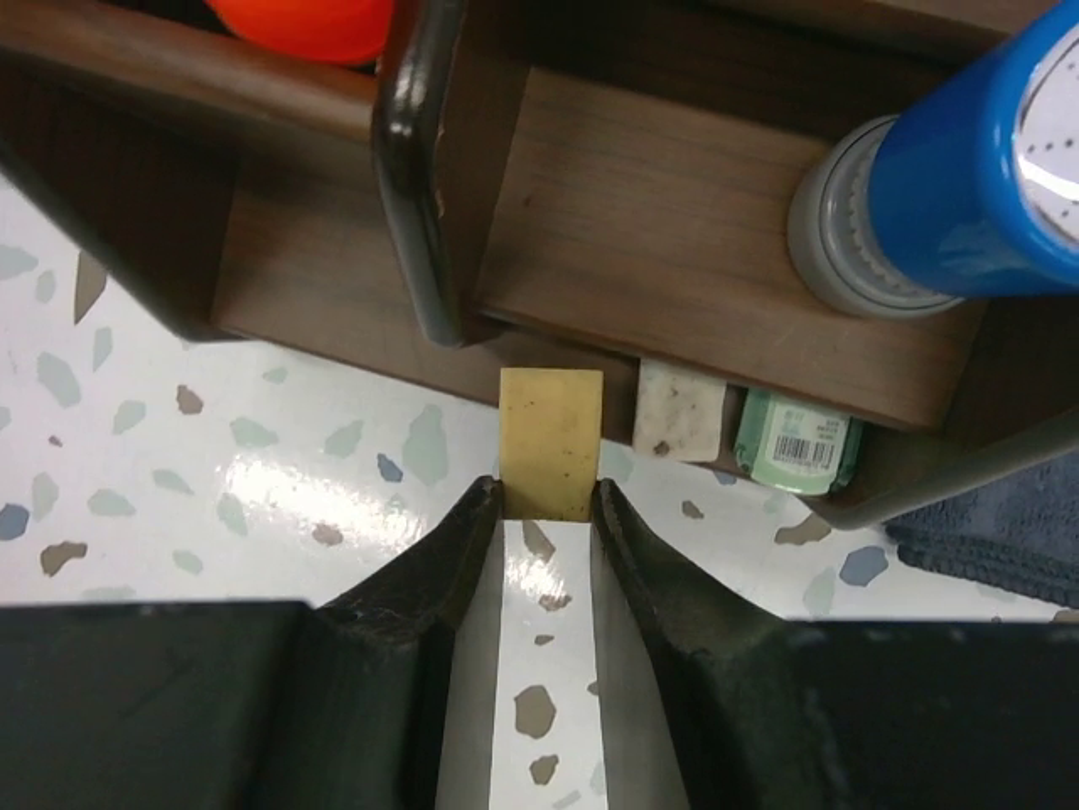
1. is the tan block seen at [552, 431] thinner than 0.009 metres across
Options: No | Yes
No
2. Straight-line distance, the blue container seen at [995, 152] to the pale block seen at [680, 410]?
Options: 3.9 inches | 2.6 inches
3.9 inches
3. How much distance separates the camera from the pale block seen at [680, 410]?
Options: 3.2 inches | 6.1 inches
6.1 inches
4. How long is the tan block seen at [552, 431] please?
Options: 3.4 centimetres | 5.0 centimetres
3.4 centimetres
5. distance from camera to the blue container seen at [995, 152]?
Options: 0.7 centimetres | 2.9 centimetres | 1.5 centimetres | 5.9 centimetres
5.9 centimetres
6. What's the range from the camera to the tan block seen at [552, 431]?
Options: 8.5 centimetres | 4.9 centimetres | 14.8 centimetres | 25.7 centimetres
14.8 centimetres
